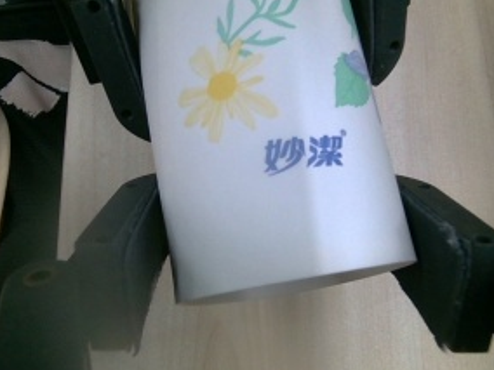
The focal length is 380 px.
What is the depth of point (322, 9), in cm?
6.7
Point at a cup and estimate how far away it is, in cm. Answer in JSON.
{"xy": [282, 200], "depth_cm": 5.8}
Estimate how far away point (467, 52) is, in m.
0.17
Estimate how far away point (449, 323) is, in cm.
6.7
